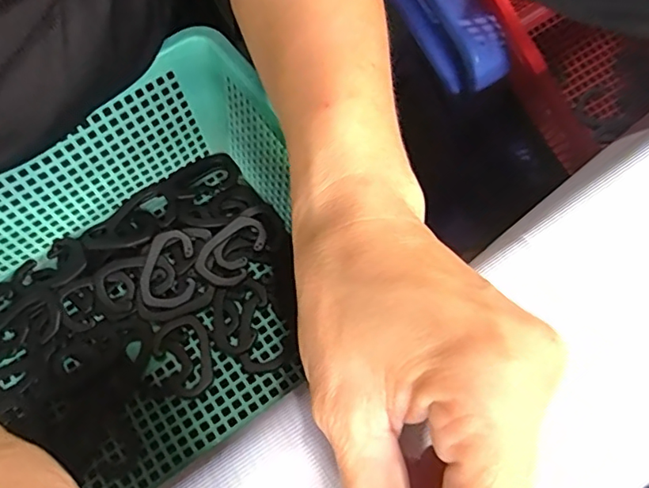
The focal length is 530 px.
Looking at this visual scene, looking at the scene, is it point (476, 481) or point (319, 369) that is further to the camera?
point (319, 369)

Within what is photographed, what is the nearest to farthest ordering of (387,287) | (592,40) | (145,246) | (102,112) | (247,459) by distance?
(387,287)
(247,459)
(102,112)
(145,246)
(592,40)

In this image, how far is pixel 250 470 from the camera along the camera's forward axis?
0.184 m

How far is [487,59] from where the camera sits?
1.450 ft

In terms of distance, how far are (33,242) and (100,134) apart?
0.094m

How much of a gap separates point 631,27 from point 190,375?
1.026 ft

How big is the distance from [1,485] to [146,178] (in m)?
0.280

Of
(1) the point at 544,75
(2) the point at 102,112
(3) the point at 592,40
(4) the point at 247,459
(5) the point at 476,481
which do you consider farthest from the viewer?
(3) the point at 592,40

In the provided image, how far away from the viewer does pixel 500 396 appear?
121mm

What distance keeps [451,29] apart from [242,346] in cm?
30.9

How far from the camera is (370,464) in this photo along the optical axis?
142mm

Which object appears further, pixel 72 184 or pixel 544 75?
pixel 544 75

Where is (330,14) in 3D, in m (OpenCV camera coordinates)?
(0.002, -0.089, 0.208)

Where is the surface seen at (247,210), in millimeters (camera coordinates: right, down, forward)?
(-54, -23, 372)

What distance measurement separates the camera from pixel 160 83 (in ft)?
1.122

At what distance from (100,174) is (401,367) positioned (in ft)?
0.950

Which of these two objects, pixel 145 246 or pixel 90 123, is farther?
pixel 145 246

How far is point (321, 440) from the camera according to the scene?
0.608 ft

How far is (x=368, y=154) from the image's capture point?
18.1 centimetres

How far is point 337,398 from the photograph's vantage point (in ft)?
0.472

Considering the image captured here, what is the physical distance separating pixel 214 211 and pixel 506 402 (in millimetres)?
297

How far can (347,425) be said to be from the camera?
0.142 m

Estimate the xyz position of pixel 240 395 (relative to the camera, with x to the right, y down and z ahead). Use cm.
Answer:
(-5.3, 9.5, 33.6)
